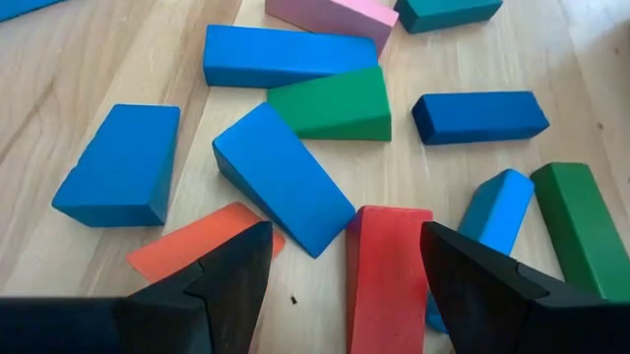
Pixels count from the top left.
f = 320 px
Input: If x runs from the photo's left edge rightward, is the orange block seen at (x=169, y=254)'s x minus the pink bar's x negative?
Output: Yes.
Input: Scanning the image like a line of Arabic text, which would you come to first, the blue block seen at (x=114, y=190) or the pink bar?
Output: The pink bar.
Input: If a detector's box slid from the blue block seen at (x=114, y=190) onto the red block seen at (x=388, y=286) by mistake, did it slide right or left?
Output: Right.
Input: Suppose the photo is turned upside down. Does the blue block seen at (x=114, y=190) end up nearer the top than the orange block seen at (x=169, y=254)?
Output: No.
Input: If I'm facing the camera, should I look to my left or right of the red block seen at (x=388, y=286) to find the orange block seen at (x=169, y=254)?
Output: Right.
